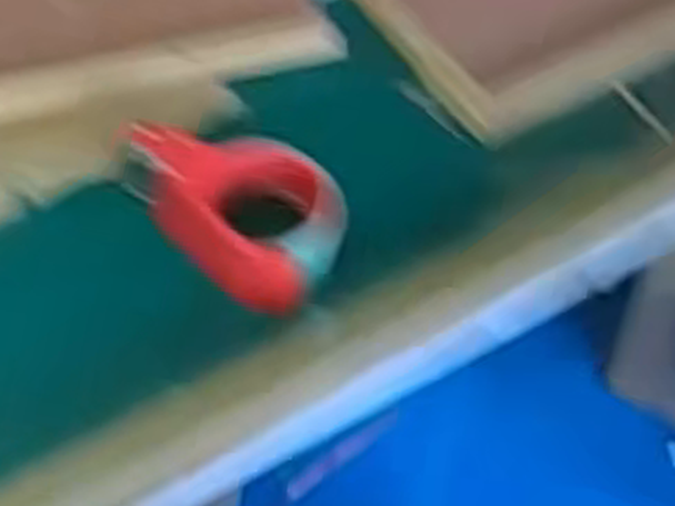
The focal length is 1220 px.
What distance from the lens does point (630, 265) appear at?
0.82 meters

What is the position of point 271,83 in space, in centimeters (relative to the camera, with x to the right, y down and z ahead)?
(-4.9, -12.7, 91.1)

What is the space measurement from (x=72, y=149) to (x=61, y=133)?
0.046 feet

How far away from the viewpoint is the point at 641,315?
1.42m

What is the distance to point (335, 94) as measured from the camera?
2.959 feet

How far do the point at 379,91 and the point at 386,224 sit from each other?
0.10 m

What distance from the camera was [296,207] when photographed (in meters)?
0.76

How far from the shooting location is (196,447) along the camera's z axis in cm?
70.4

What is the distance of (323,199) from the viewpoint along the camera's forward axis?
76.1 centimetres

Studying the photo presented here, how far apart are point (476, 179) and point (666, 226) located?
129 millimetres

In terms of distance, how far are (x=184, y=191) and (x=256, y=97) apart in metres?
0.20

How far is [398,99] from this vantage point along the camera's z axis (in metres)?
0.89

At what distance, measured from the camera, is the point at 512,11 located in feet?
3.78

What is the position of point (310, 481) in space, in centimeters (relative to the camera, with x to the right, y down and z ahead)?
(-3.3, 27.0, 146.0)

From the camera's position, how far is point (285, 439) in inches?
29.24

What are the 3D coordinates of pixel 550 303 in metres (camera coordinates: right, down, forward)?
(0.136, 0.032, 0.801)

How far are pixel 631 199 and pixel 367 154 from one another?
0.19 meters
